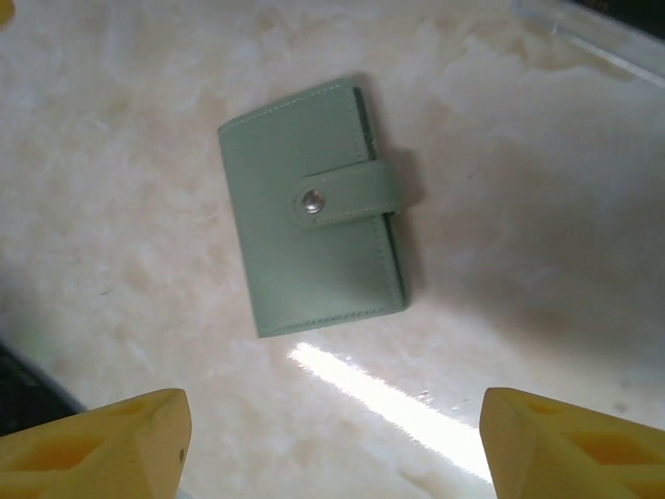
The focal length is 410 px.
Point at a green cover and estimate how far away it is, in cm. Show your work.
Position in the image: (322, 269)
Endpoints: (295, 95), (340, 323)
Apparent span = sqrt((340 - 295)^2 + (323 - 95)^2) = 232 px
True span: about 10.4 cm
Distance from the camera = focal length * true span / apparent span = 410 * 10.4 / 232 = 18.4 cm
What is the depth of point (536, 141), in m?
0.160
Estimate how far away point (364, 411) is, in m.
0.189
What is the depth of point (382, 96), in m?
0.188
